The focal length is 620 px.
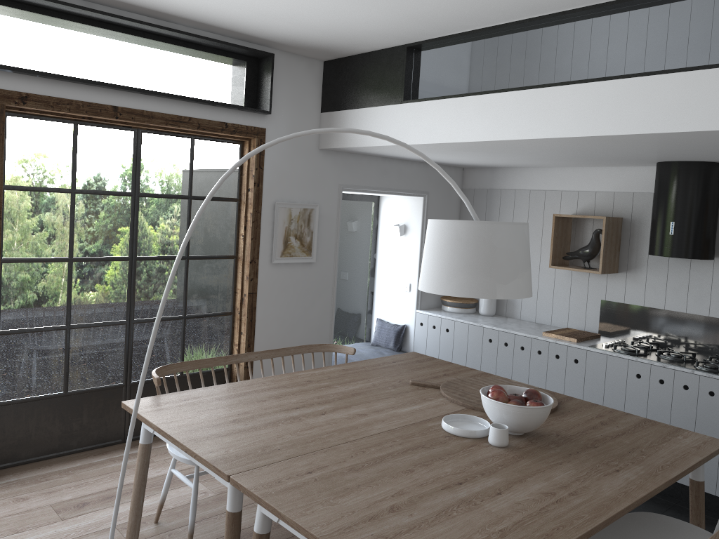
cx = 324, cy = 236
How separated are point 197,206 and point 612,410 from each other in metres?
2.94

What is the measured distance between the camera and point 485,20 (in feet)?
12.0

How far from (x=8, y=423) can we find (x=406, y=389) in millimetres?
2415

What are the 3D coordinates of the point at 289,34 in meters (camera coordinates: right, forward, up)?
(-0.23, 4.19, 1.37)

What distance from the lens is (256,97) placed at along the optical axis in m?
4.70

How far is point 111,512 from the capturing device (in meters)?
3.32

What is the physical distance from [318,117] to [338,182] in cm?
56

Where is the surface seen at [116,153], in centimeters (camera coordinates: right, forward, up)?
(-136, 406, 54)

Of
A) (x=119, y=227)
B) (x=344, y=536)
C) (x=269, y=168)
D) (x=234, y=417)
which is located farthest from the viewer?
(x=269, y=168)

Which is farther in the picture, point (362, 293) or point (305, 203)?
point (362, 293)

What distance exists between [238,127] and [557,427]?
2.88m

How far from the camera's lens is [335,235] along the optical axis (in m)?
5.18

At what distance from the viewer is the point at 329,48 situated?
14.8ft

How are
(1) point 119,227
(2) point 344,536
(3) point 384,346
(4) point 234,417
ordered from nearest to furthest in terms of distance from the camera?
(2) point 344,536
(4) point 234,417
(1) point 119,227
(3) point 384,346

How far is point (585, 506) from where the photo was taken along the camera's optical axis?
2.08 metres

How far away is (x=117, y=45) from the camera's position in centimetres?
399

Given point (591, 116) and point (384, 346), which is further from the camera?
point (384, 346)

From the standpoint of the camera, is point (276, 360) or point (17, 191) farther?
point (276, 360)

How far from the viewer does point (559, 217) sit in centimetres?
520

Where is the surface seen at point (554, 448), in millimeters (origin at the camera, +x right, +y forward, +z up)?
(965, 2587, -887)

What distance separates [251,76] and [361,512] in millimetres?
3473

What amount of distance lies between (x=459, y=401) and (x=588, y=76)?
6.17 feet

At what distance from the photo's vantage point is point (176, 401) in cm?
291
